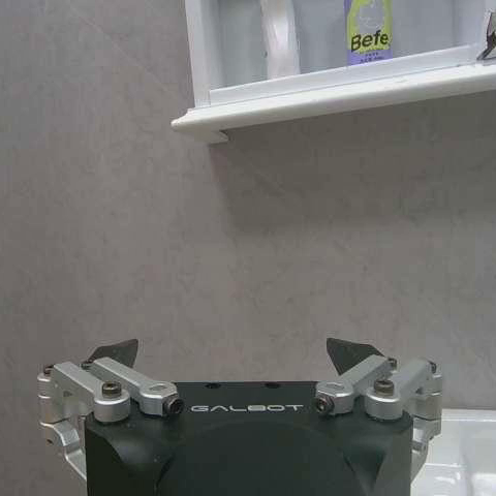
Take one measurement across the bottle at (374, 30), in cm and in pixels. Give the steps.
Actual size ≈ 4.3 cm
Opposite edges: (346, 32), (390, 30)
Size in pixels = √((390 - 346)² + (32 - 30)²) = 44 px
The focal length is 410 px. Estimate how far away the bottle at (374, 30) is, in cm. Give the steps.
Distance from the camera = focal length · actual size / size in pixels = 410 · 4.3 / 44 = 40.1 cm
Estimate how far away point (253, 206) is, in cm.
54.0
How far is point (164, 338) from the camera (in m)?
0.605
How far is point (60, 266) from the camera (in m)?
0.640
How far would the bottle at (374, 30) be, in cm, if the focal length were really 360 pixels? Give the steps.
Distance from the camera = focal length · actual size / size in pixels = 360 · 4.3 / 44 = 35.2 cm
